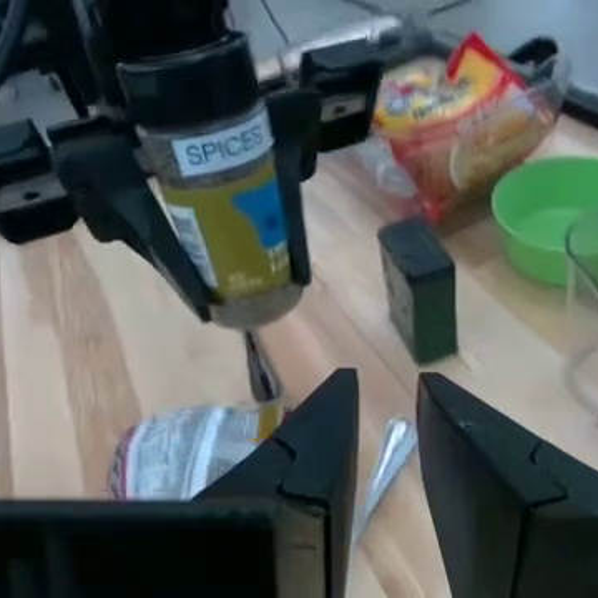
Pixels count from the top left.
Prompt: To drag the black lid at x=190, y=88 away from the centre of the photo, which way should it be pulled, right or left?
Response: left

Prompt: If the hand sits mid-frame, which side of it, left or right, has less room to spare because of the black lid?
Response: left

